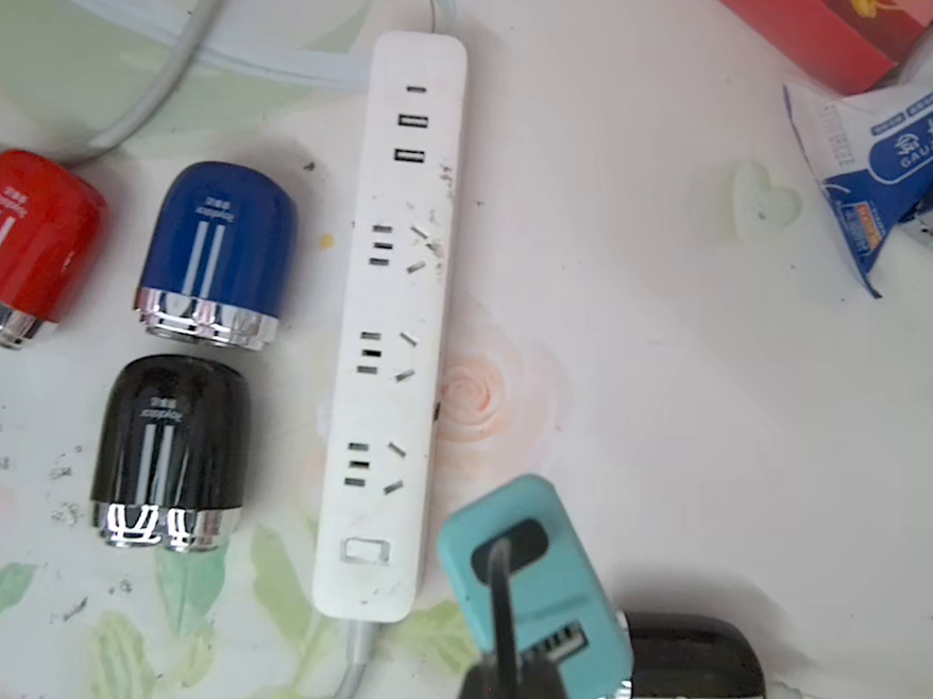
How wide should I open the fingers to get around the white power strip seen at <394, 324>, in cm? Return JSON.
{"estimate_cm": 4.1}
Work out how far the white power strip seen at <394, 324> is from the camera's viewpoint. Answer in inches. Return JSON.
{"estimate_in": 11.4}
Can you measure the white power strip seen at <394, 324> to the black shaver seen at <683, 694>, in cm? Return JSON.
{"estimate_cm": 17.2}
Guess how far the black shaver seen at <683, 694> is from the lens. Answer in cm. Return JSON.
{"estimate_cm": 27.0}
